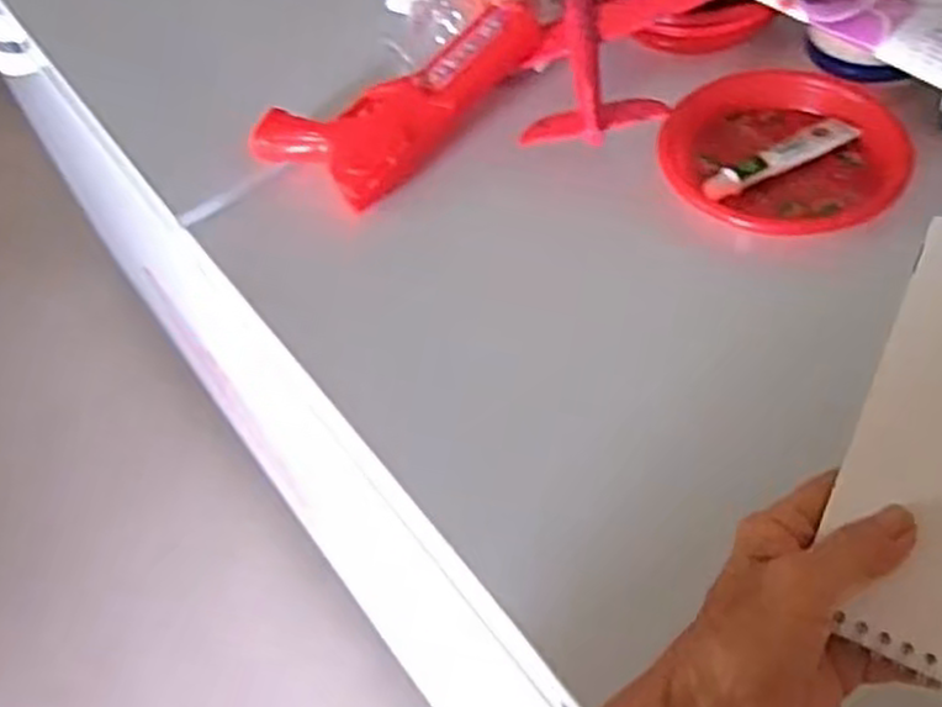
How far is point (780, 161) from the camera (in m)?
0.622
